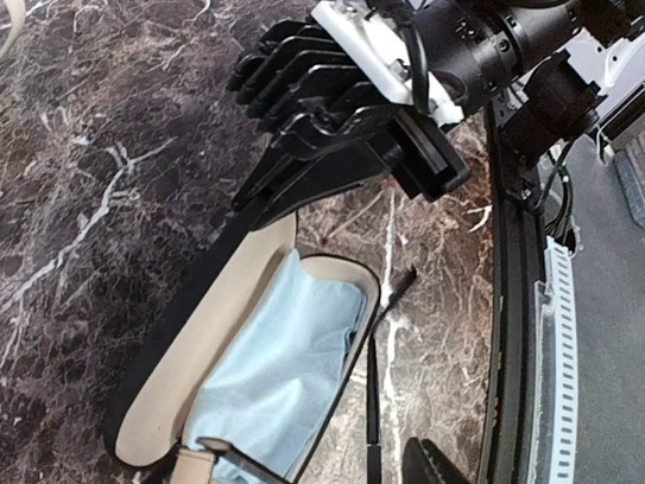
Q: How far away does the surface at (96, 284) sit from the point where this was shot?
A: Roughly 23.3 cm
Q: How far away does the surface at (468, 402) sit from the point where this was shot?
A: Roughly 29.3 cm
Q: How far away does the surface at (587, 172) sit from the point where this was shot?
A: Roughly 56.0 cm
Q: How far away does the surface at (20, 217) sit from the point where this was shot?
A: Roughly 23.0 cm
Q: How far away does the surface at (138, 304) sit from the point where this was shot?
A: Roughly 23.9 cm
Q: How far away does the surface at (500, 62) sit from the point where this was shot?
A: Roughly 16.1 cm
